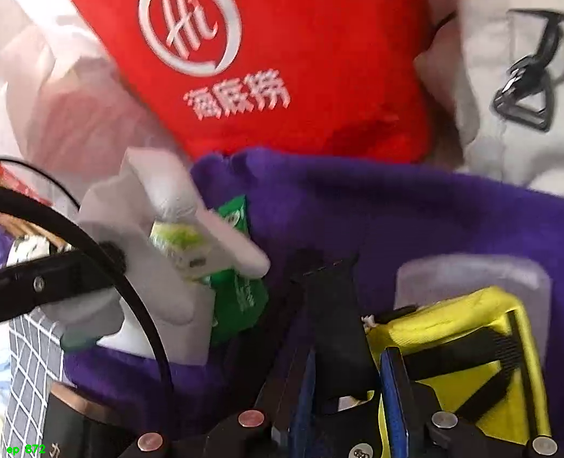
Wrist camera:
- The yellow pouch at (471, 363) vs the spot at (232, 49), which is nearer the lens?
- The yellow pouch at (471, 363)
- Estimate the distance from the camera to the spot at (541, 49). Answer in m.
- 0.109 meters
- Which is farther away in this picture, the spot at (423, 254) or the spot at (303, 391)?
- The spot at (423, 254)
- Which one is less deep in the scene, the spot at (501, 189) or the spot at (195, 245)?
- The spot at (501, 189)
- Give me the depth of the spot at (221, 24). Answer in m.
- 0.172 meters
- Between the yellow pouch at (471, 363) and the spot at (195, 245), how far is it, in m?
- 0.157 meters
